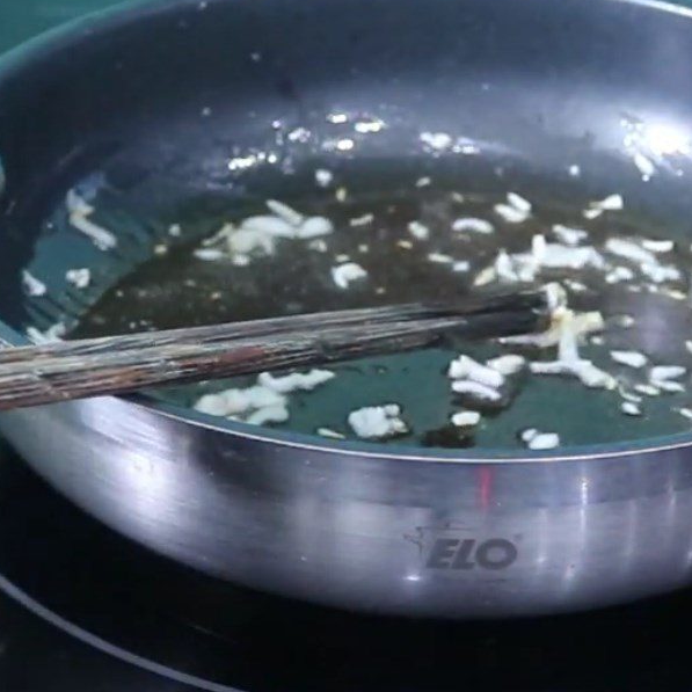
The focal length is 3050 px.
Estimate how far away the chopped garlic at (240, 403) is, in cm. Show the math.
Edge pixels: (194, 409), (287, 398)
Actual size ≈ 2.5 cm
Size in pixels = sqrt((287 - 194)^2 + (409 - 398)^2) = 94 px
Depth = focal length * actual size / size in pixels = 3050 * 2.5 / 94 = 81.1 cm
